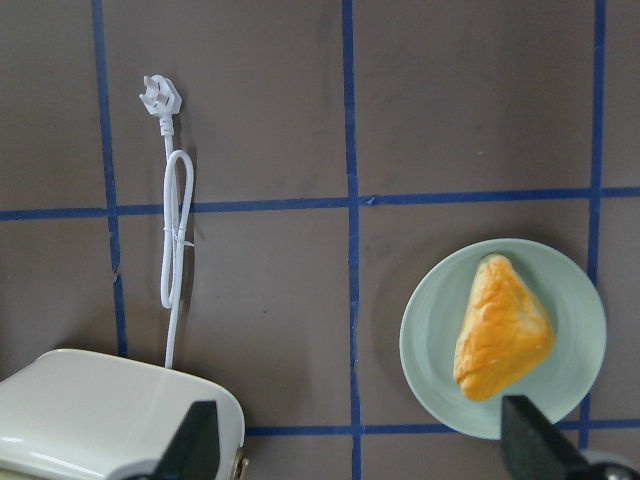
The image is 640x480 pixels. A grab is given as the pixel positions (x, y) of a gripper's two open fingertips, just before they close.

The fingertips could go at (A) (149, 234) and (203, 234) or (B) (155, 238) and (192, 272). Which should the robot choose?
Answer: A

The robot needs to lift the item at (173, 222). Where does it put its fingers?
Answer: [[155, 258], [192, 263]]

